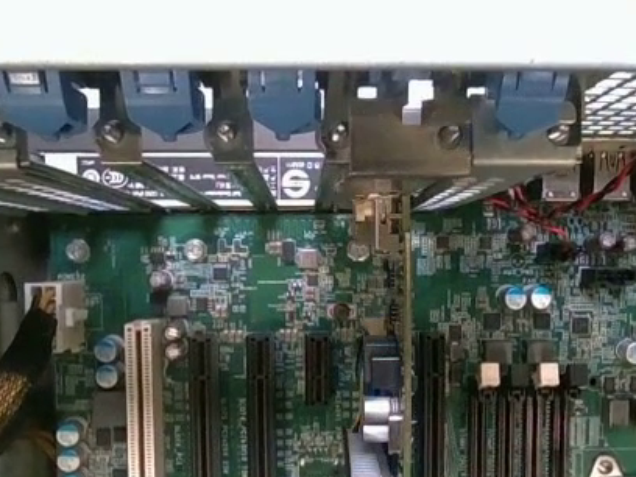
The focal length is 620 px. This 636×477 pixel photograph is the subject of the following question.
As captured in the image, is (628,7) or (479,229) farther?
(479,229)

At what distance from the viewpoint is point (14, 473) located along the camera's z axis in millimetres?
200

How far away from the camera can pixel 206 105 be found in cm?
11.1

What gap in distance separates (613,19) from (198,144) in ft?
0.229

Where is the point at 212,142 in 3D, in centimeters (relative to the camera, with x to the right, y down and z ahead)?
(-1.9, -1.7, 11.3)

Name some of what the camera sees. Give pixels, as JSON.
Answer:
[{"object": "gpu", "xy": [401, 384]}]

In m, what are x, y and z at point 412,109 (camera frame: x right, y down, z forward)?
(0.017, -0.023, 0.115)

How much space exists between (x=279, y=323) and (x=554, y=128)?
0.434ft

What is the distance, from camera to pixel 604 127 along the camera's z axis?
0.177 m

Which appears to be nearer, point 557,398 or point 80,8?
point 80,8

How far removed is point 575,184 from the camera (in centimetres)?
21.0

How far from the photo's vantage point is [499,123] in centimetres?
11.2

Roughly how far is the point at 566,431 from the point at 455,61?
0.624ft

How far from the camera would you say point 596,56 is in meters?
0.072

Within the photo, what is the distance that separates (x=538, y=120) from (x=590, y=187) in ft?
0.392

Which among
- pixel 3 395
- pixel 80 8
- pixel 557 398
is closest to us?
pixel 80 8

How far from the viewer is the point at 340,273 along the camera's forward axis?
22.3 centimetres

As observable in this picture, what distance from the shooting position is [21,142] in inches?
4.45
